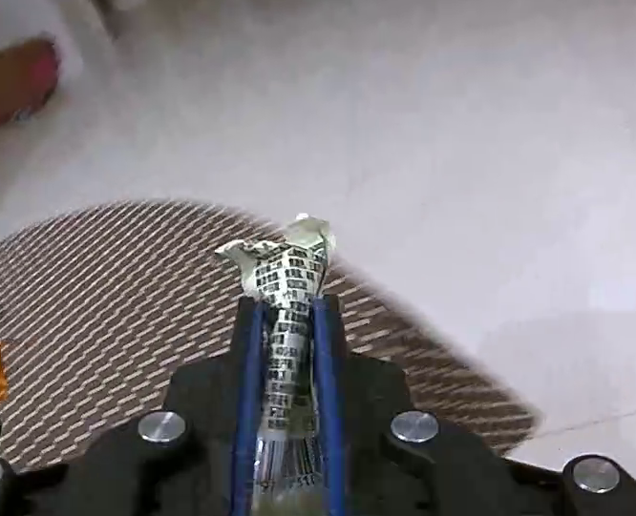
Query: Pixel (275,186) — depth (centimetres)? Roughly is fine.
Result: It's 174 centimetres away.
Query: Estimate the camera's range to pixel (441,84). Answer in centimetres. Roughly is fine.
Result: Roughly 185 centimetres from the viewpoint.
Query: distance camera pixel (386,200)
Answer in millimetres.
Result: I'd say 1531 millimetres.
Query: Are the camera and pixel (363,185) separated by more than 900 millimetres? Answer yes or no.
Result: Yes.
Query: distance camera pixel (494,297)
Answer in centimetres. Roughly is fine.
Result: I'd say 120 centimetres.
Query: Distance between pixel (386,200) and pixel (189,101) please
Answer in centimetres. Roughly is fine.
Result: I'd say 122 centimetres.
